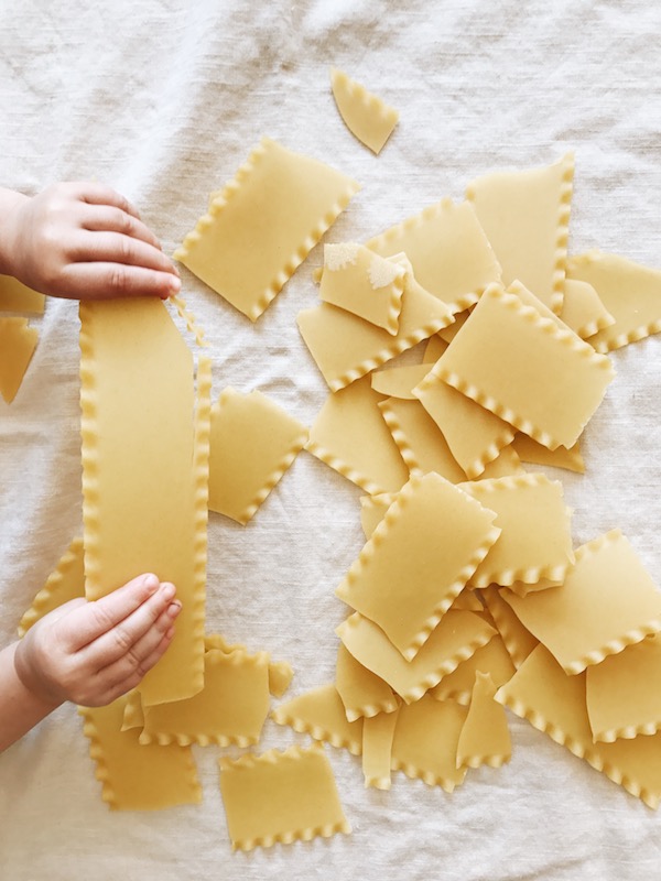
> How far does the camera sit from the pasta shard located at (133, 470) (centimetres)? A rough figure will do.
The depth is 52 cm.
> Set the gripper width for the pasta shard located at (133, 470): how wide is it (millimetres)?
It's about 49 mm across.
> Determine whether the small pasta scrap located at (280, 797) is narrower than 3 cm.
no
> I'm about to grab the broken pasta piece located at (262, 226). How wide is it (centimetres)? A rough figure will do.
I'd say 5 cm.
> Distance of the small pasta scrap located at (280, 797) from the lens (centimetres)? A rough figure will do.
58 cm, roughly.
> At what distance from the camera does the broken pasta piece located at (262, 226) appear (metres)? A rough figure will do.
Approximately 0.57 m.
